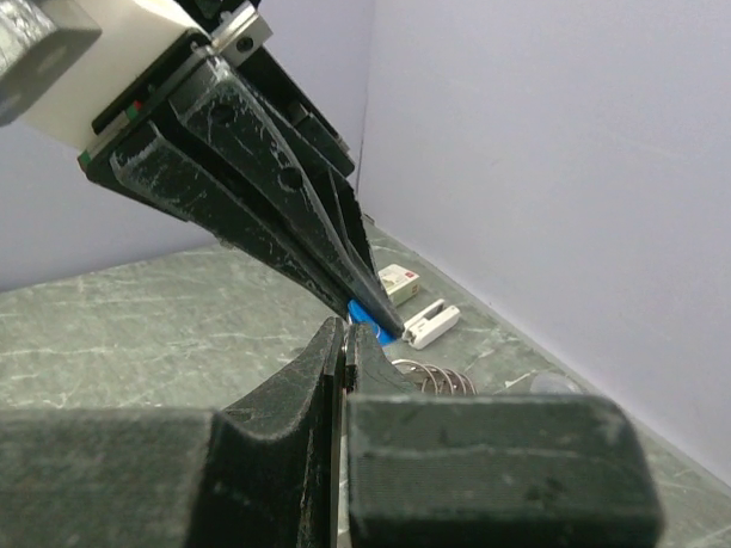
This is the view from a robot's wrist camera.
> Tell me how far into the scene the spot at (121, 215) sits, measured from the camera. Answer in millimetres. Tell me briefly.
The spot at (121, 215) sits 739mm from the camera.
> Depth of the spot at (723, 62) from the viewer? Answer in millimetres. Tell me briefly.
The range from the camera to the spot at (723, 62) is 457mm.
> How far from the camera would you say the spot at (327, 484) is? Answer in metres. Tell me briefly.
From where the picture was taken, the spot at (327, 484) is about 0.064m away.
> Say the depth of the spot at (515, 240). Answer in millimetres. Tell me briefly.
The spot at (515, 240) sits 718mm from the camera.
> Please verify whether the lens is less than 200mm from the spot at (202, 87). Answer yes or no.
yes
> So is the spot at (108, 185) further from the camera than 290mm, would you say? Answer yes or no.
no
